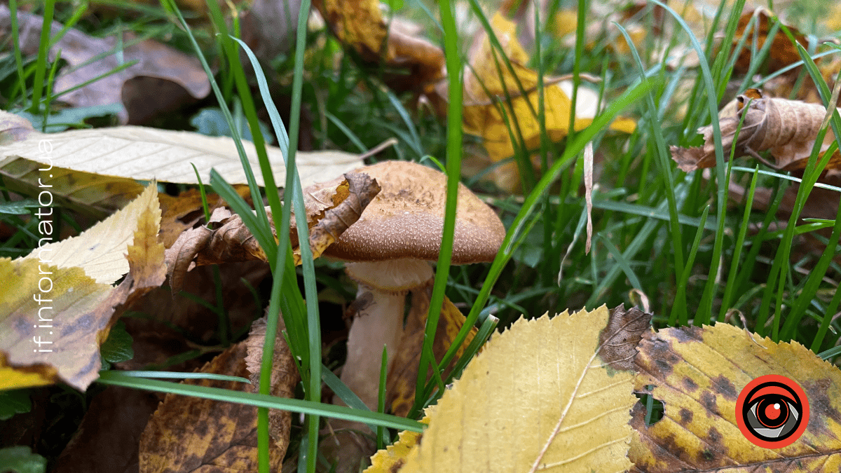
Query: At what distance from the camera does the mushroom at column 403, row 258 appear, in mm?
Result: Approximately 189 millimeters.
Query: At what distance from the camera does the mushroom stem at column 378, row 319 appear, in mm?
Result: Approximately 206 millimeters.
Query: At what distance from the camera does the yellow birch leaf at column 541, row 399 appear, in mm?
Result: Approximately 142 millimeters.
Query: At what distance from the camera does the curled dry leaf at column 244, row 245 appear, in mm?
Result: Approximately 161 millimeters.
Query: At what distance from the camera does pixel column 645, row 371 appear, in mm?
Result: Approximately 161 millimeters.
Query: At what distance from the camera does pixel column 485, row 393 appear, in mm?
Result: Approximately 138 millimeters.
